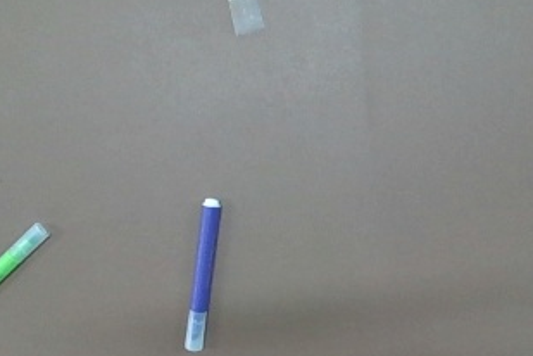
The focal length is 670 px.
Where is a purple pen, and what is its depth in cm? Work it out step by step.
Location: (211, 208)
Opposite edges: (193, 351), (213, 199)
Size in pixels = √((213 − 193)² + (351 − 199)²) = 153 px
Physical size ≈ 13.2 cm
Depth = focal length × physical size ÷ size in pixels = 670 × 13.2 ÷ 153 = 57.8 cm
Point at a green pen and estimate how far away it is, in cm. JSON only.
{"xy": [11, 260], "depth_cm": 56.5}
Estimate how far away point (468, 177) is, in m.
0.542
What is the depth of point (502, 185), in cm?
54.2
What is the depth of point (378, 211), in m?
0.550
